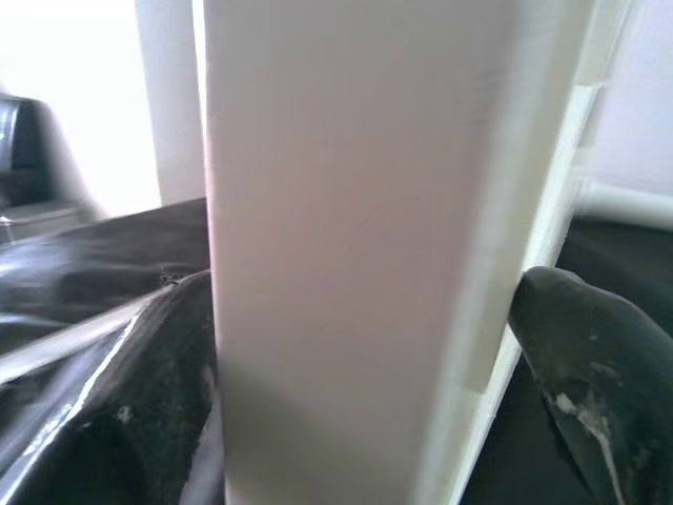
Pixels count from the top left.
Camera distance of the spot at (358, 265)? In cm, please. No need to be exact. It's 6 cm away.
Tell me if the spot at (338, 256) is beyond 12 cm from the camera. no
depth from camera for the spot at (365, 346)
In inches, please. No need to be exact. Close to 3 in.
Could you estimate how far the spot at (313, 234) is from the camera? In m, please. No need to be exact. 0.06 m.
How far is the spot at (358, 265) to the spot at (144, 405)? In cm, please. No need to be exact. 4 cm
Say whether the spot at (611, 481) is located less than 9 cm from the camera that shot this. yes
